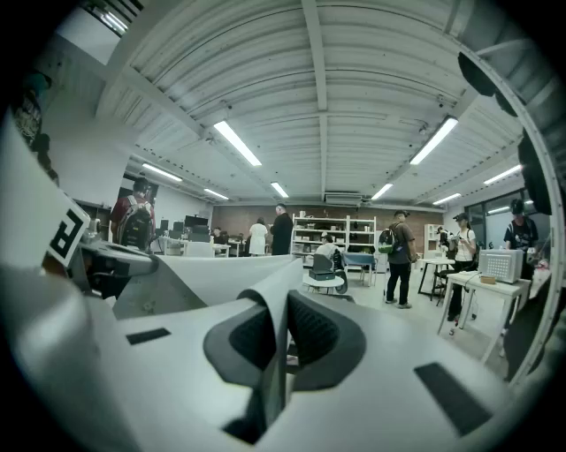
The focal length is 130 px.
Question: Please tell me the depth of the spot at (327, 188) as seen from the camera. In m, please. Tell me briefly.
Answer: Maybe 4.54 m.

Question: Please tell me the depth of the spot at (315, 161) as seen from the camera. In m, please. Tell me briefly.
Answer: Maybe 2.92 m.

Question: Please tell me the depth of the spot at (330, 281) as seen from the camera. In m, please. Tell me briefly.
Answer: Maybe 1.31 m.

